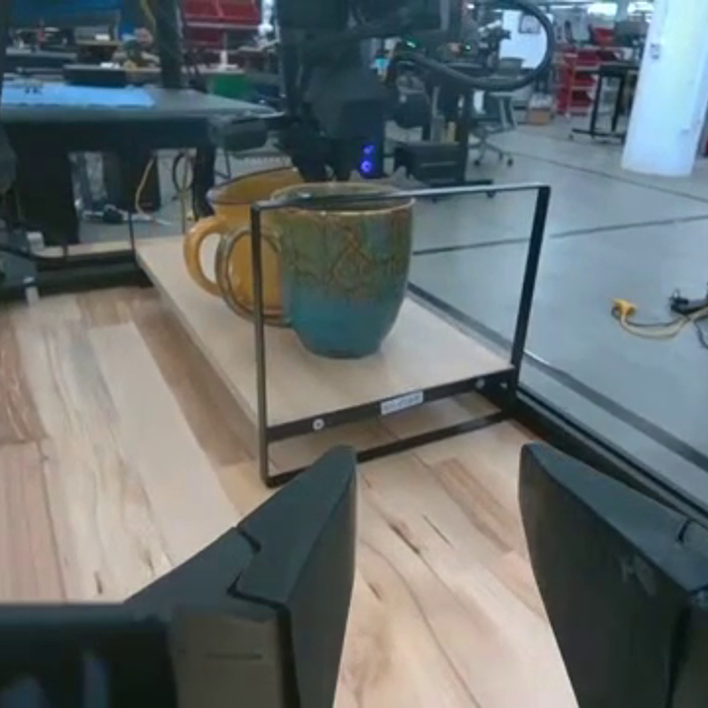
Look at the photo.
The width across the speckled olive-and-teal glazed mug works out to 3 in.
Of the shelf board at pixel (429, 354) and the speckled olive-and-teal glazed mug, the camera is farther from the shelf board.
